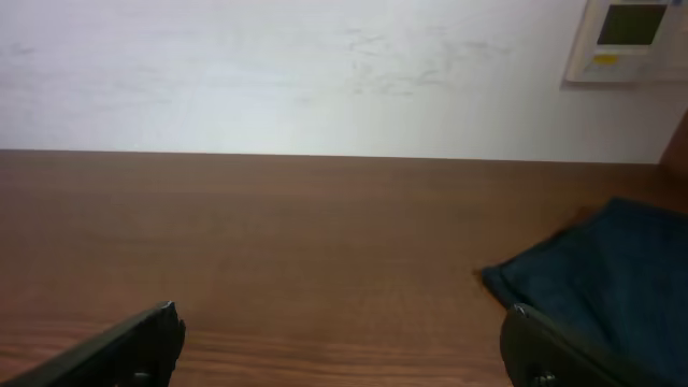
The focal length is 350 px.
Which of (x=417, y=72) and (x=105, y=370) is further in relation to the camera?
(x=417, y=72)

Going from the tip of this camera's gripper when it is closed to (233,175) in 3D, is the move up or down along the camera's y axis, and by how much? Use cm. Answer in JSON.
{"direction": "up", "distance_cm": 6.1}

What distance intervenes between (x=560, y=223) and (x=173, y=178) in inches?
22.08

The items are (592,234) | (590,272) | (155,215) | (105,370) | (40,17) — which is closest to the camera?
(105,370)

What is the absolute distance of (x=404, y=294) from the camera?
335 millimetres

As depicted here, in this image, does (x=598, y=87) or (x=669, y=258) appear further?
(x=598, y=87)

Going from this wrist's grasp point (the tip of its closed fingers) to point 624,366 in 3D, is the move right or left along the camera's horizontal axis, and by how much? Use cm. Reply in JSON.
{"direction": "right", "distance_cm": 5.0}

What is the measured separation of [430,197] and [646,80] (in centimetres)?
41.0

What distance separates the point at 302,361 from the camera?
0.888 feet

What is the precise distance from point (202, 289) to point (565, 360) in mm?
328

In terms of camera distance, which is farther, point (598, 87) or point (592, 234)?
point (598, 87)

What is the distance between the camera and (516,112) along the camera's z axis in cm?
59.1

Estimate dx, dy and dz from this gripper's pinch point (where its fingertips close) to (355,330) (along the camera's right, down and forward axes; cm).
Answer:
(1.2, 8.3, 20.2)

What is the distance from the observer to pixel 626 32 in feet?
1.702

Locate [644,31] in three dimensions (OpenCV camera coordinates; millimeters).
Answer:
(455, -241, 518)

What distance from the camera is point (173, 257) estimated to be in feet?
1.246

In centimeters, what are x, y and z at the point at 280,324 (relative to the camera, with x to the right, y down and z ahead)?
(-5.3, 11.5, 30.3)

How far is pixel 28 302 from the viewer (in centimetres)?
32.1

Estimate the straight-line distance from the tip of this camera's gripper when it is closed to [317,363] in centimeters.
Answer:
20.1

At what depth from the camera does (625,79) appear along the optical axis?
555 mm

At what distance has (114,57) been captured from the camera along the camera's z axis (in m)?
0.559

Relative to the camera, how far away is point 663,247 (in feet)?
1.254

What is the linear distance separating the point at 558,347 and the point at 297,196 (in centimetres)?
44.4

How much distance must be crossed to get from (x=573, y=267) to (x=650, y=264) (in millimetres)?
80

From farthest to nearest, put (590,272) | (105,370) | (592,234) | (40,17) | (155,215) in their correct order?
(40,17) → (155,215) → (592,234) → (590,272) → (105,370)

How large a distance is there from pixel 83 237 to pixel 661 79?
2.836 feet

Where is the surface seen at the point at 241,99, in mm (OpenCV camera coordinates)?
(-168, -157, 589)
